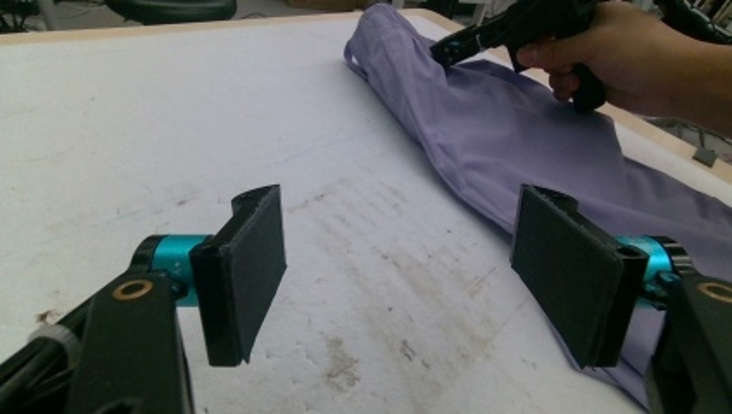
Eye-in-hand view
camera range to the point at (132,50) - 30.1 cm
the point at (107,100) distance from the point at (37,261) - 13.4 cm
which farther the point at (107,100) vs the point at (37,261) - the point at (107,100)
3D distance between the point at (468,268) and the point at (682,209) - 21.4 cm
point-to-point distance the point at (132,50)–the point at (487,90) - 30.1 cm
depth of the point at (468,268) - 20.8 cm
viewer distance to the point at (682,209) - 29.4 cm
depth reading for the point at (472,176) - 26.3 cm
